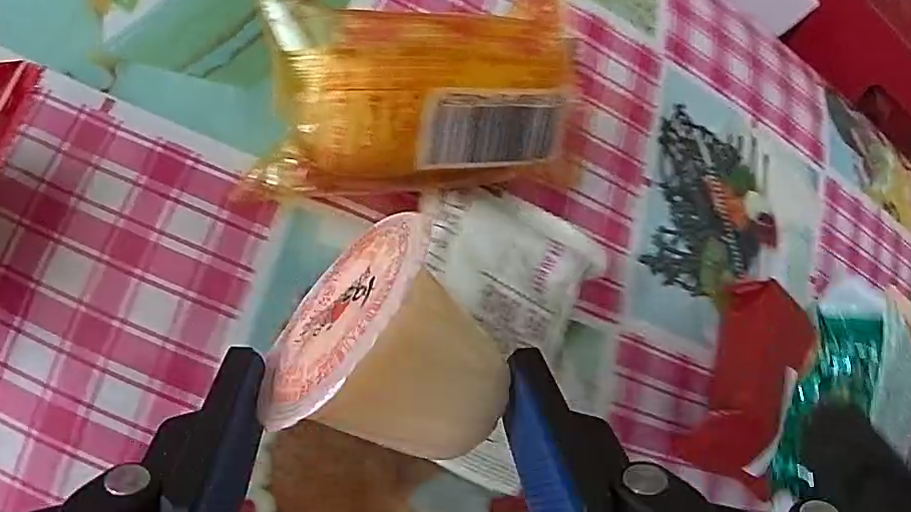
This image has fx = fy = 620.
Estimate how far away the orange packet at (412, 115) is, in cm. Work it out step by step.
Actual span ≈ 4.6 cm
Edges: (412, 181), (414, 12)
Span in pixels = √((414 − 412)² + (181 − 12)²) = 169 px
Distance = focal length × actual span ÷ span in pixels = 620 × 4.6 ÷ 169 = 16.9 cm
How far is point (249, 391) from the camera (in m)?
0.099
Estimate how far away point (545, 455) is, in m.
0.082
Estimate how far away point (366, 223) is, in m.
0.187
